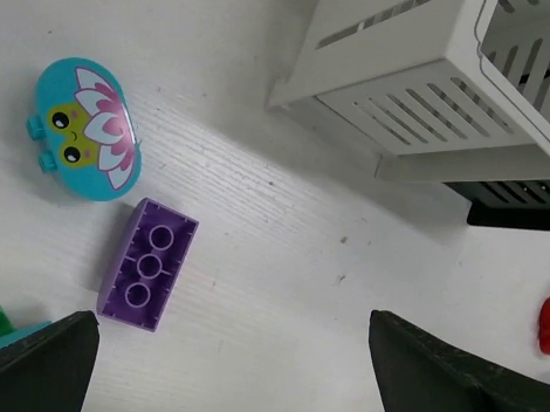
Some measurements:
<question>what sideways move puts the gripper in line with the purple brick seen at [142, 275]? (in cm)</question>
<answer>It's 4.9cm left.</answer>
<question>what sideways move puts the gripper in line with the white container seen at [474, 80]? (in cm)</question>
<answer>It's 9.4cm right.</answer>
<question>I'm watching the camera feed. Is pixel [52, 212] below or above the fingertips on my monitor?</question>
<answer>Pixel [52, 212] appears above the fingertips in the camera image.</answer>
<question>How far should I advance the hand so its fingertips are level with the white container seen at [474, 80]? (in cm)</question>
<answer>Close to 8.6cm.</answer>
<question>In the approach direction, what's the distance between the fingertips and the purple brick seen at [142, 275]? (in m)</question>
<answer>0.066m along the approach axis.</answer>
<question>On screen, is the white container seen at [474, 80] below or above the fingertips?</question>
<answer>In the shot, the white container seen at [474, 80] is above the fingertips.</answer>
